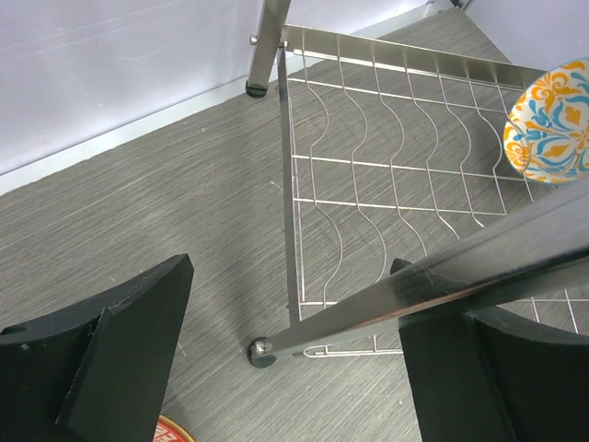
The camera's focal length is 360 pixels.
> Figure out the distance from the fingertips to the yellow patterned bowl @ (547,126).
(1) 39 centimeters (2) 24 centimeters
1
